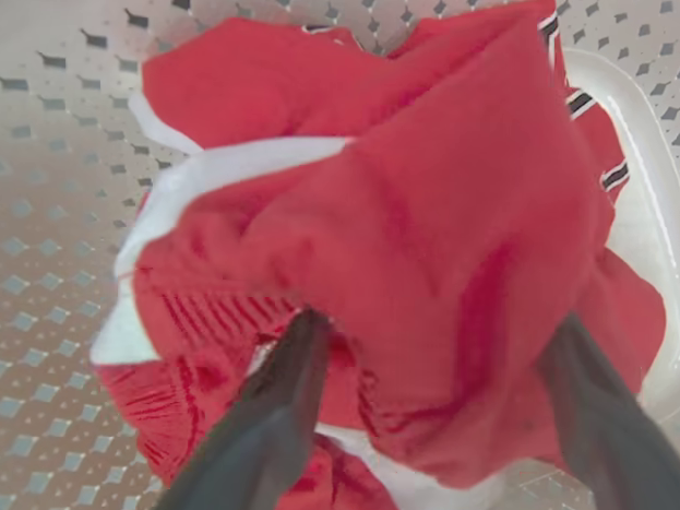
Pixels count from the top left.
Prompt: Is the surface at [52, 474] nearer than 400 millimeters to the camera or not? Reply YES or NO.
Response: YES

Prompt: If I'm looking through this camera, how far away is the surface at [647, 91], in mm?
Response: 222 millimeters

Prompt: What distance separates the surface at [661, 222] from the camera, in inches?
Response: 9.5 inches

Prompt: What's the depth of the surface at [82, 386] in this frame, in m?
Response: 0.194 meters

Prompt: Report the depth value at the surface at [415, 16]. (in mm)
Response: 185 millimeters

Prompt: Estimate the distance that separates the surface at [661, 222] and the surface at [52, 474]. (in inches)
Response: 10.5 inches

